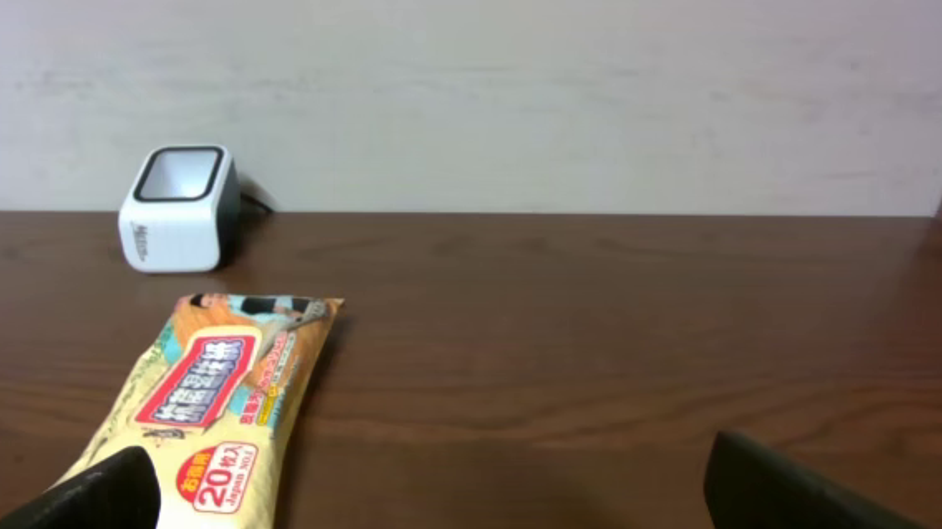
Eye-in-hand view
To be in line with the yellow wipes packet at pixel (206, 405), the fingertips should slide 117 mm left.
To be level with the yellow wipes packet at pixel (206, 405), the gripper must still advance 166 mm.
